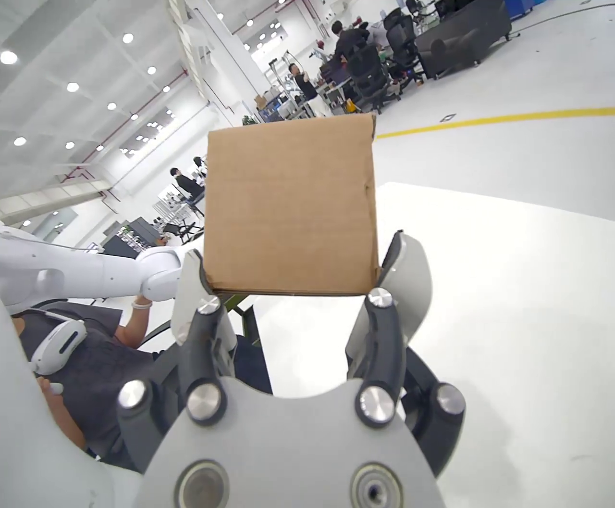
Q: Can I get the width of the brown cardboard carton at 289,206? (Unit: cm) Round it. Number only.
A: 8
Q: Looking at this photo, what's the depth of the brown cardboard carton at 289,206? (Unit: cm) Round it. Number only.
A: 10
